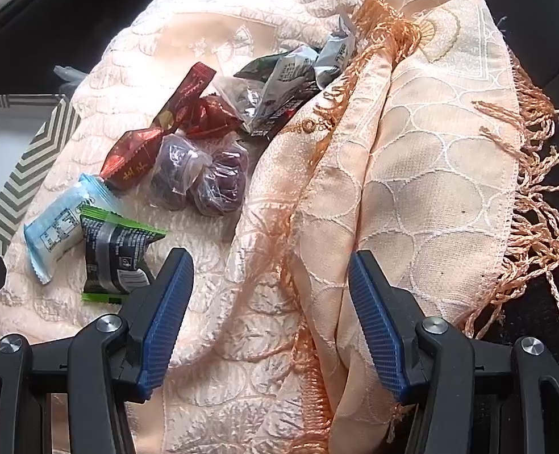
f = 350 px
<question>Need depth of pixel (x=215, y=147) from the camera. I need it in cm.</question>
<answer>27.6 centimeters</answer>
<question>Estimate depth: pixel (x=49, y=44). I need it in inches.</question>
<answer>17.7 inches</answer>
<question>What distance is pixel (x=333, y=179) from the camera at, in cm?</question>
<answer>18.8 centimeters</answer>
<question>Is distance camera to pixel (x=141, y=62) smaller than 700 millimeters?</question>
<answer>yes</answer>
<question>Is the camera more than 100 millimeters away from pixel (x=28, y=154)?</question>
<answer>yes</answer>
